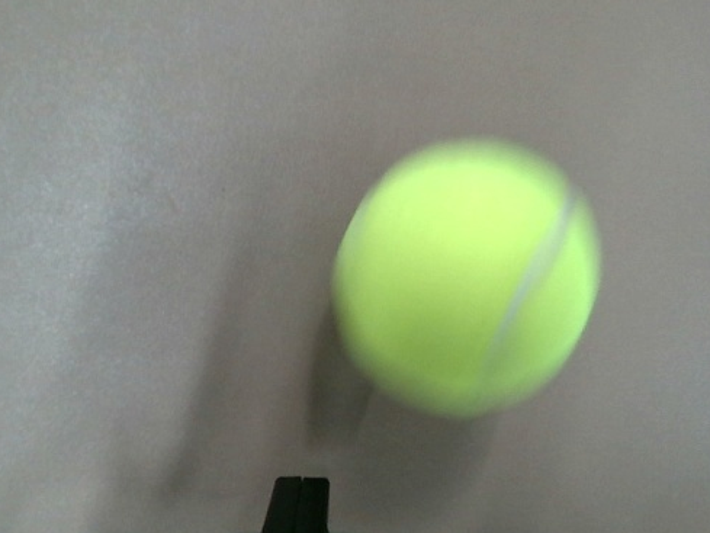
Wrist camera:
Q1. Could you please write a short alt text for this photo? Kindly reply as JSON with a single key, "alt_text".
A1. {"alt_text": "A slightly blurry bright yellow-green tennis ball against a plain grey surface, with a black gripper tip at the bottom edge."}

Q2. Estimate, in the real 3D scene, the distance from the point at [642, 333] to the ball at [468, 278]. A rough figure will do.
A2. approx 0.10 m

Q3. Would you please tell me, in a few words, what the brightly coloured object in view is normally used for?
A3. Playing tennis

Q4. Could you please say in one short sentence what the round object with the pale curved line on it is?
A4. It is a tennis ball.

